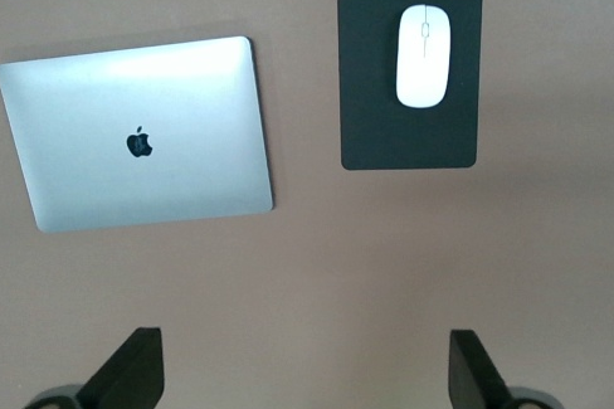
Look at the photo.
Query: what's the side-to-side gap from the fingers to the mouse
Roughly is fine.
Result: 0.11 metres to the right
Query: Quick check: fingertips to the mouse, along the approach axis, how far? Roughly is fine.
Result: approx. 0.39 metres
